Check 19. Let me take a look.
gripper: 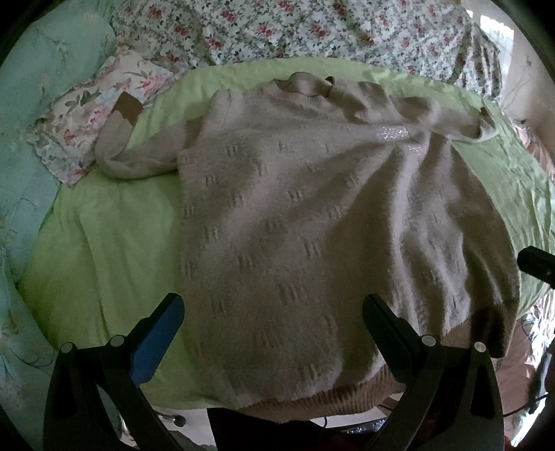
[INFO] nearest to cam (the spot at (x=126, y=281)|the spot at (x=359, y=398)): The spot at (x=359, y=398)
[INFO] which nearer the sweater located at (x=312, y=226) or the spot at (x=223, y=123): The sweater located at (x=312, y=226)
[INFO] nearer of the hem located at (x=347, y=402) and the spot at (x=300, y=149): The hem located at (x=347, y=402)
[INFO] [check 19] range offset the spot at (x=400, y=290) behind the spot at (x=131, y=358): 11.2 cm
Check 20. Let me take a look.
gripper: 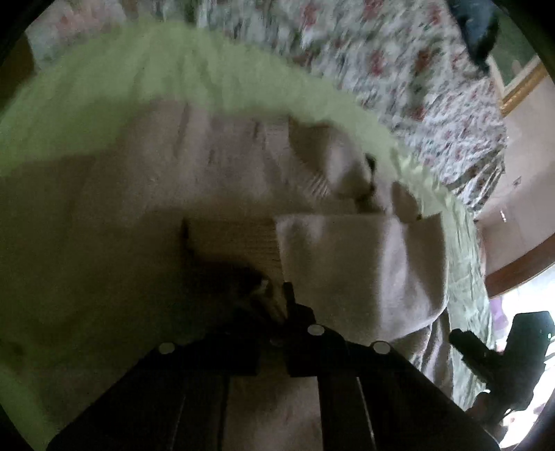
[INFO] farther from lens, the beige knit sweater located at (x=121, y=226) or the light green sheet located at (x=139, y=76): The light green sheet
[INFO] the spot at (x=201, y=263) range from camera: 12.3 cm
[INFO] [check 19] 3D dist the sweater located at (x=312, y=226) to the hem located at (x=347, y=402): 18.9 cm
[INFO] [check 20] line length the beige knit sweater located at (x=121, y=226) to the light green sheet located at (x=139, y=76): 15.9 cm
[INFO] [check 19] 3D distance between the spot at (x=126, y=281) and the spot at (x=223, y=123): 28.8 cm
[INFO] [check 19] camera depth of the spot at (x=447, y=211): 22.3 cm
